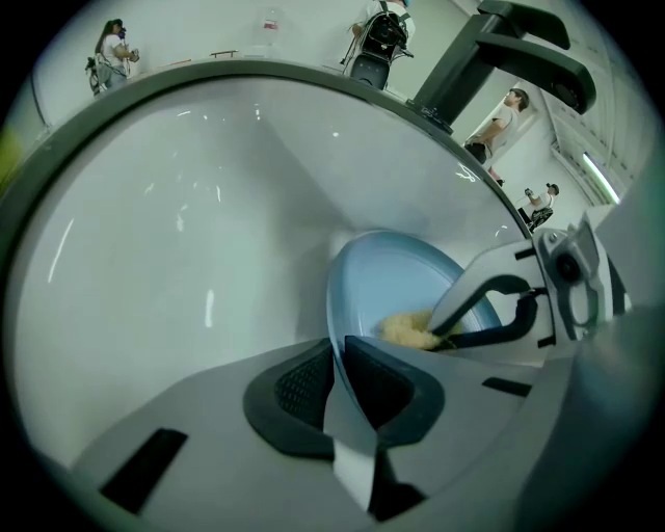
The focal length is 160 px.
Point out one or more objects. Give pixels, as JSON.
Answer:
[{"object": "glossy sink", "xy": [187, 229]}]

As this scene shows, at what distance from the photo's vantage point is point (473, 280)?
0.330 feet

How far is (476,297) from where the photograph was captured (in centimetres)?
10.0

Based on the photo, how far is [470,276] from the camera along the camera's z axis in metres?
0.103
